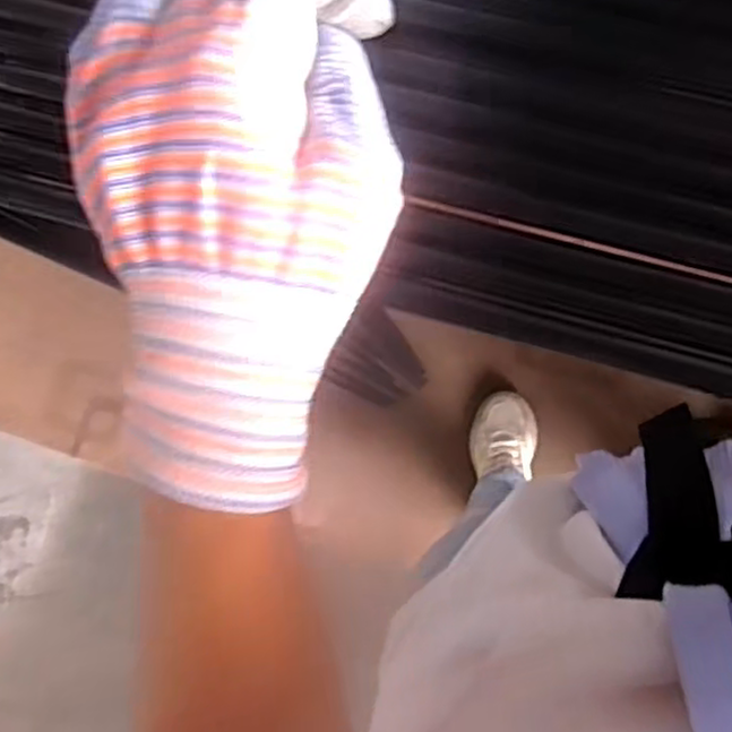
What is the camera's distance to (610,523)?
14.57 inches

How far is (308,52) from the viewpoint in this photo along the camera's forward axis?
0.631 ft

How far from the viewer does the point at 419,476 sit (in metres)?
1.339

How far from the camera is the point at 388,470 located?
1.348m

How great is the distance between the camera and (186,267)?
0.629ft

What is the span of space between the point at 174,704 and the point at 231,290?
0.453ft

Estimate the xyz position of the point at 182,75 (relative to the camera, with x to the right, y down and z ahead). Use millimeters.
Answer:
(-40, -67, 181)

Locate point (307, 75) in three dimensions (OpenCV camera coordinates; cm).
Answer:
(-1.3, -7.3, 19.3)

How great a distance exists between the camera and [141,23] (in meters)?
0.201

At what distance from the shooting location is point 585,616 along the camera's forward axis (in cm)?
30.2

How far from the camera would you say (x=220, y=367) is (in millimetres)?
196

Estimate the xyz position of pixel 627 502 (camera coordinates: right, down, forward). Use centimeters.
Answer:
(13.0, 6.4, 38.1)

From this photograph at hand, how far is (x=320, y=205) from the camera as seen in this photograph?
0.184 metres
